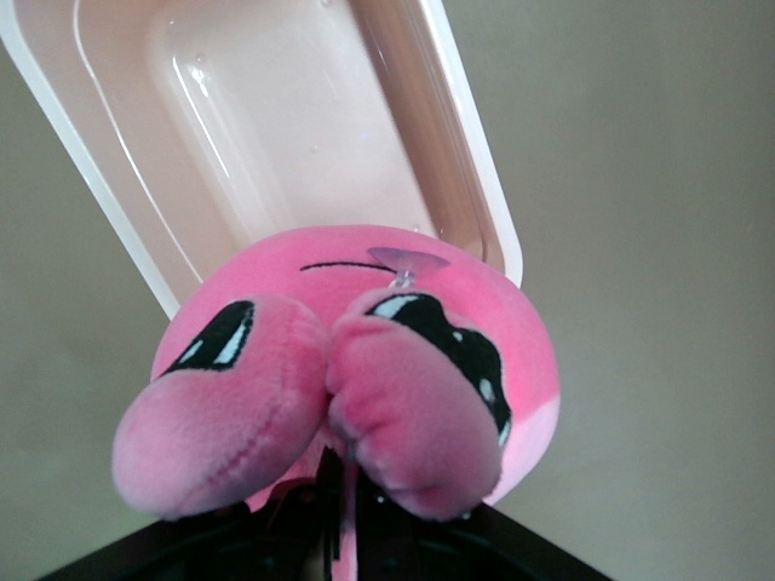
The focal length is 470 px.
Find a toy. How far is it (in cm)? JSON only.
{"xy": [363, 362], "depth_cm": 11.4}
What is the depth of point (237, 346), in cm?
11.2
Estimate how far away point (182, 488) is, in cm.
9.2
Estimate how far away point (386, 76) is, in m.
0.397
